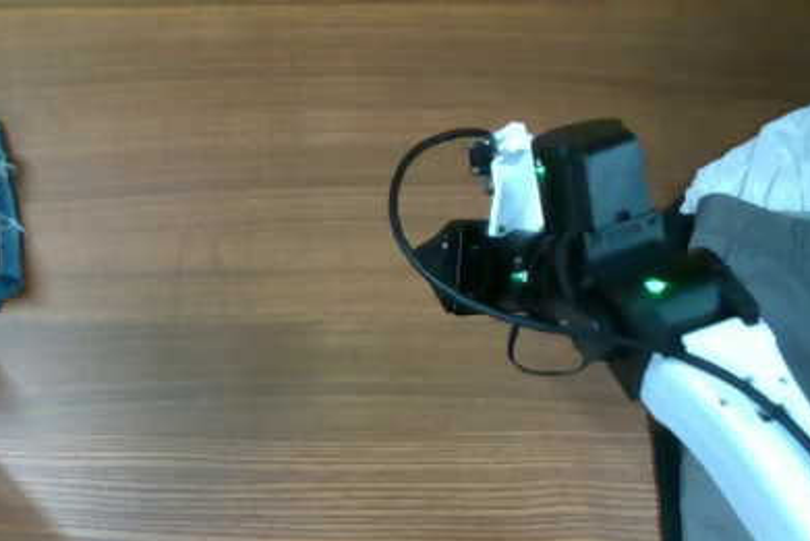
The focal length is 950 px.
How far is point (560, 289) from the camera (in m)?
0.610
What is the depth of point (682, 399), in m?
0.503
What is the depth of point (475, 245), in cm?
65.9
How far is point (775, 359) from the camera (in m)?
0.495
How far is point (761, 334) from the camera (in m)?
0.502
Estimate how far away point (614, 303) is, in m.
0.533
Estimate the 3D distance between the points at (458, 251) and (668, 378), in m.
0.195
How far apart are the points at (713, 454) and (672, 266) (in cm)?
11.1
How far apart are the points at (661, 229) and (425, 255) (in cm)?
21.6
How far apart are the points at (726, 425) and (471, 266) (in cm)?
23.1
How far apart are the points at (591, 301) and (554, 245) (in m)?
0.087
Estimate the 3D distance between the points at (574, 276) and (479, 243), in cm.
8.5
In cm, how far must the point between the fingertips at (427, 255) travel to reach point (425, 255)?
2.0
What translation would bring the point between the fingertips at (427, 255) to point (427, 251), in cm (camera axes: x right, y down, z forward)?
-0.3, 0.0, -2.5
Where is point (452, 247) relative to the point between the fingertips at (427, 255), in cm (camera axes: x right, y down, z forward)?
0.6, 0.7, -10.3
